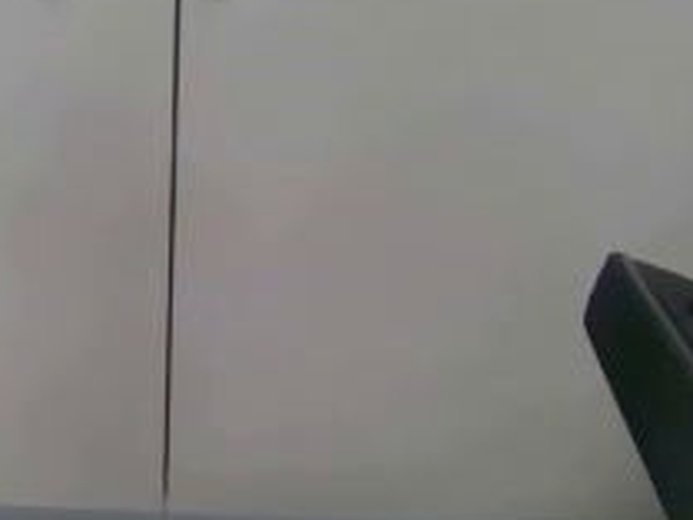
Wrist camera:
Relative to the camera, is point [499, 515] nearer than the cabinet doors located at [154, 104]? no
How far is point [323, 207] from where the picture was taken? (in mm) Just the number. 662
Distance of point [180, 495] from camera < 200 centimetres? yes
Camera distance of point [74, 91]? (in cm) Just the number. 59.3
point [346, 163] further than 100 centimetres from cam no
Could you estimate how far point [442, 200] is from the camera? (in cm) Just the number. 66.8
